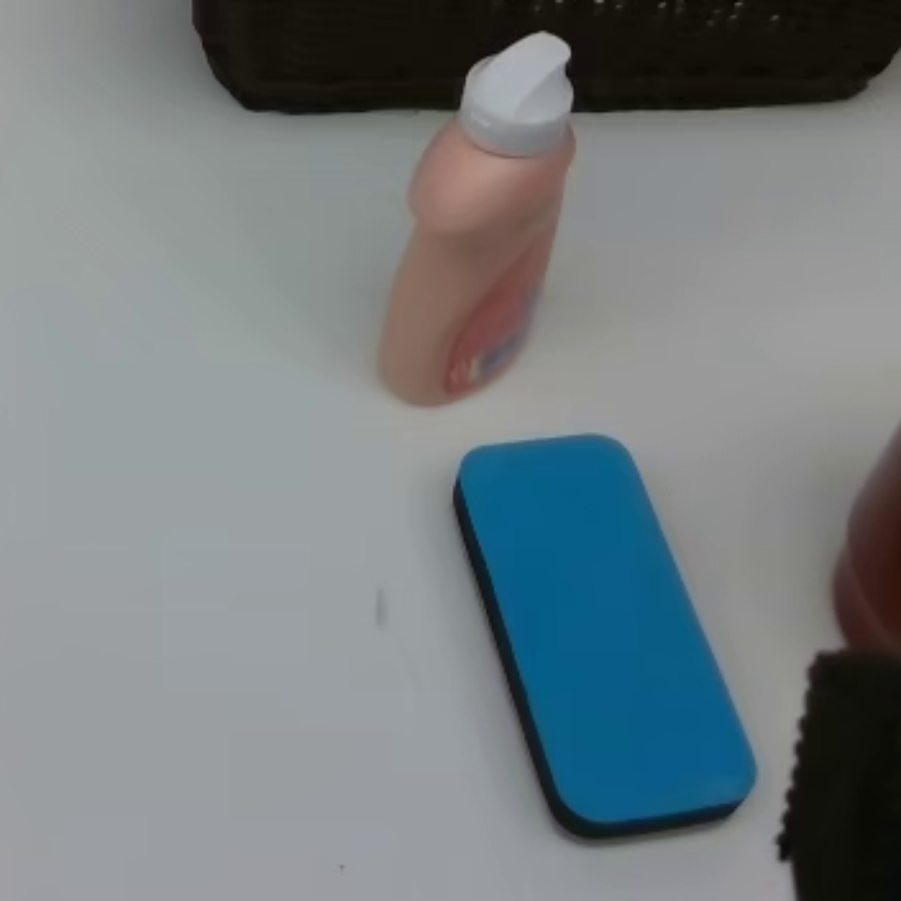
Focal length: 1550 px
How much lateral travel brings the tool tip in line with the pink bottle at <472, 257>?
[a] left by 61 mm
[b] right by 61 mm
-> [b] right by 61 mm
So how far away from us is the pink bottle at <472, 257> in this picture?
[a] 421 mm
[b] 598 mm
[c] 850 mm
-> [a] 421 mm
